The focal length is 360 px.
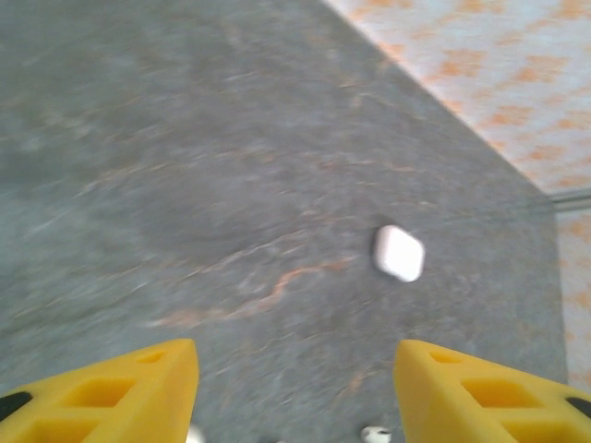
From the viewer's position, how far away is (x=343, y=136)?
0.340 meters

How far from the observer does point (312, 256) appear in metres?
0.295

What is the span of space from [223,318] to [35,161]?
0.139m

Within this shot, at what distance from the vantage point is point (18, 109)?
183 millimetres

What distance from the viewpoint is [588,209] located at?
2.332ft

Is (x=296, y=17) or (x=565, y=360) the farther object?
(x=565, y=360)

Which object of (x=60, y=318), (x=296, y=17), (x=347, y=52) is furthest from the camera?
(x=347, y=52)

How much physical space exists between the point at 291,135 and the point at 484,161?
37.2cm

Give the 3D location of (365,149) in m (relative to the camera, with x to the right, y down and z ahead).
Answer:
(0.073, -0.072, 0.358)

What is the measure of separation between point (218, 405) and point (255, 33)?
275 millimetres

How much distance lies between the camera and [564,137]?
56.1 centimetres

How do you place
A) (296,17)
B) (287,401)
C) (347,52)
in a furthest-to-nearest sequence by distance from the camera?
(347,52) → (296,17) → (287,401)

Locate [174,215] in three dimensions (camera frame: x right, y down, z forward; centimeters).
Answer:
(-7.3, -0.4, 22.8)

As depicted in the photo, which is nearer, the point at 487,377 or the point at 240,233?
the point at 487,377

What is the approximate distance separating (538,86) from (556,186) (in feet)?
1.115

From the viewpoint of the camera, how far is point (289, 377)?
0.265 metres

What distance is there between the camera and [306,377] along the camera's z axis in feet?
0.901

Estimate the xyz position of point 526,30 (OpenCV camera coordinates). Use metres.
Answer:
(0.254, -0.207, 0.388)

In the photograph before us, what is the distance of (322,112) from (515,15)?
23.8 cm

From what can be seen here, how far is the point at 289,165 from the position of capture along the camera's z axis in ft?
0.960

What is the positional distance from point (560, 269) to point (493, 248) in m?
0.288

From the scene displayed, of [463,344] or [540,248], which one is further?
[540,248]

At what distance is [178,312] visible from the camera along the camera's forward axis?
0.221m
